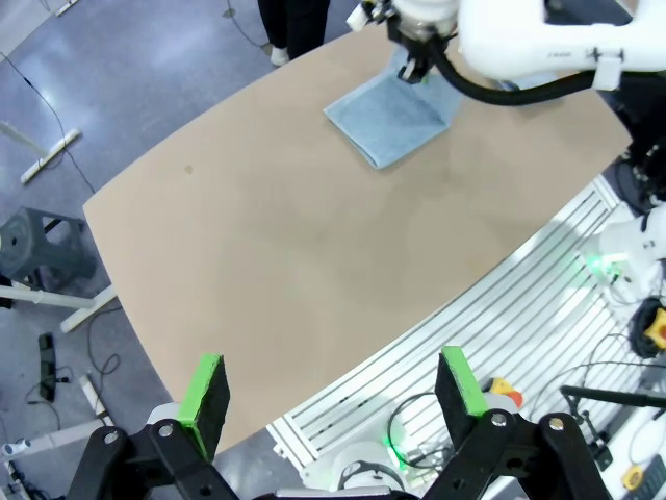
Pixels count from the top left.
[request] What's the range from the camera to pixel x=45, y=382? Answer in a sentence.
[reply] I'd say 4.8 ft.
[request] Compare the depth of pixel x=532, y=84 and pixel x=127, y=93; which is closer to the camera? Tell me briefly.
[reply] Pixel x=532, y=84, I think.
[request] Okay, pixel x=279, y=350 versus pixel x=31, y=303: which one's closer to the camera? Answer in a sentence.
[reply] Pretty sure it's pixel x=279, y=350.
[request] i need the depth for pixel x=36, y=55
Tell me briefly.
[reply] Roughly 6.4 ft.
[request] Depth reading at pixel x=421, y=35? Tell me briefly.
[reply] 1.4 ft or so.
